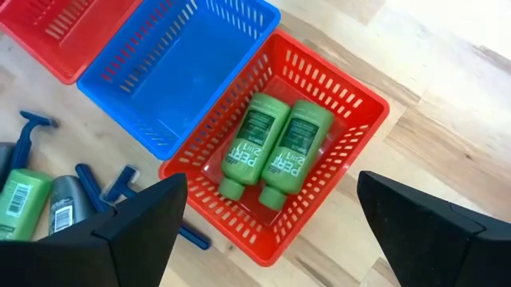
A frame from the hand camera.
Viewing the camera frame correctly, on which side of the gripper is the bright green bottle at (25, 192), right or left?
Answer: Left
From the wrist camera's view, which side of the bright green bottle at (25, 192) faces away from the gripper: left or right?
Answer: Left
